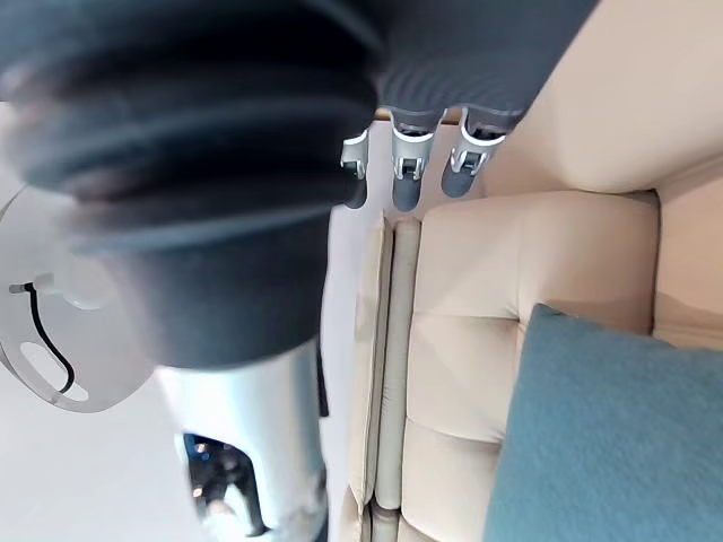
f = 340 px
What depth does the camera see the spot at [217, 308] at? [inches] Number only.
2.4
What depth does the camera see the spot at [625, 505] at? [inches] Number only.
9.0
What depth does the camera see the spot at [585, 273] at? [inches] Number only.
17.9
What depth does the camera see the spot at [688, 312] at? [inches] Number only.
14.0
